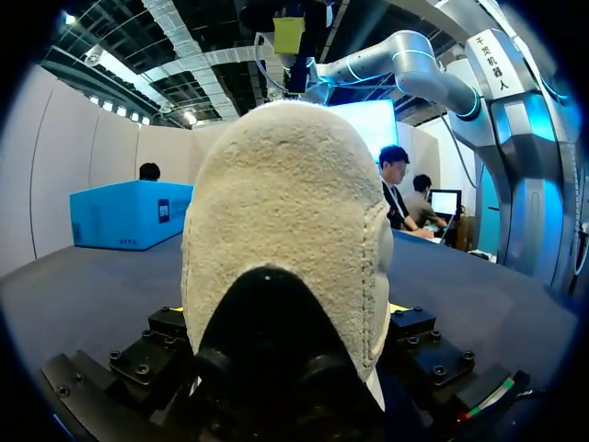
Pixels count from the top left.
1. How far off is the spot at column 226, row 110 from the spot at column 415, row 125? (Unit: metres)
Roughly 4.55 m.
2. Is distance camera to the spot at column 214, row 266 smaller than 0.07 m?
Yes.
3. The spot at column 153, row 166 is how far from the spot at column 256, row 84? (Unit: metres)
Roughly 3.71 m.
4. Estimate the real-world distance between the spot at column 179, row 79 and the spot at column 214, row 266. (Unit: metres)
Roughly 4.99 m.
5. The spot at column 256, row 84 is how far from the camera? (Unit: metres)
Roughly 3.67 m.
6. Depth of the spot at column 415, row 125 from the viewer? (Unit: metres)
Roughly 3.15 m.
7. I'd like to know which is nearer the camera: the spot at column 153, row 166 or the spot at column 179, row 79.
The spot at column 153, row 166.
8. Would you say the spot at column 226, row 110 or the spot at column 324, row 178 is farther from the camera?
The spot at column 226, row 110.
